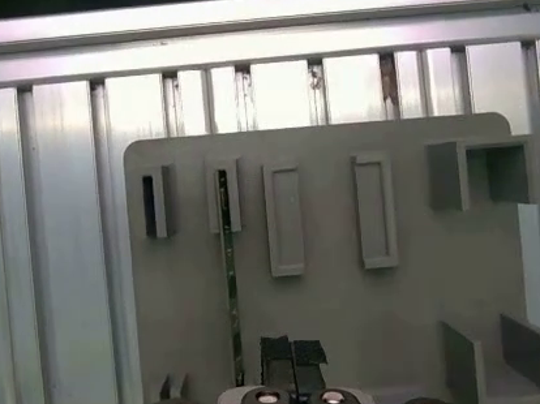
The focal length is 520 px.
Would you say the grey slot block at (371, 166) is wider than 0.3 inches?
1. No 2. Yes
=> 2.
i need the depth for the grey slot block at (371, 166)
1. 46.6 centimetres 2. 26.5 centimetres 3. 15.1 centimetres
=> 2.
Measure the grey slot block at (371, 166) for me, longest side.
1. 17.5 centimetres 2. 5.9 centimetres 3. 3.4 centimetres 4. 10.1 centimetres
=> 2.
